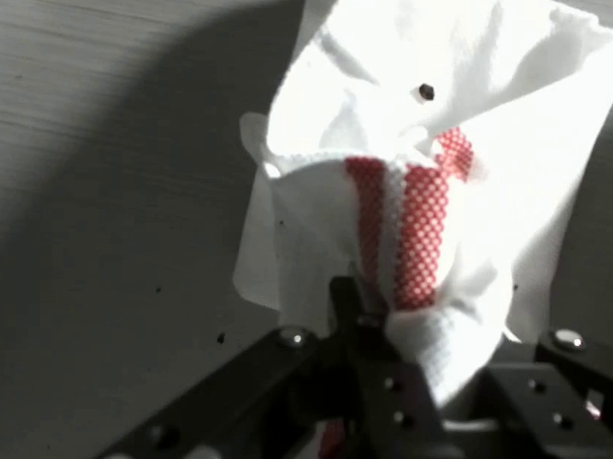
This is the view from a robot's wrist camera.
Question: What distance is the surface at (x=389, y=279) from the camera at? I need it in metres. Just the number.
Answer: 0.128

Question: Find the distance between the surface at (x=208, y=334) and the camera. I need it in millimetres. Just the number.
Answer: 271

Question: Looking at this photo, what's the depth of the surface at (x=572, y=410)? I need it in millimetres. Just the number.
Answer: 94

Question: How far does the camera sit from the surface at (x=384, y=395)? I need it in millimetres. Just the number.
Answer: 96

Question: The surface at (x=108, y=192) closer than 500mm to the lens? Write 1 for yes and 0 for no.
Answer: 1

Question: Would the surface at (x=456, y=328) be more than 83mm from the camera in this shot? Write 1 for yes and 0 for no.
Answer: 1

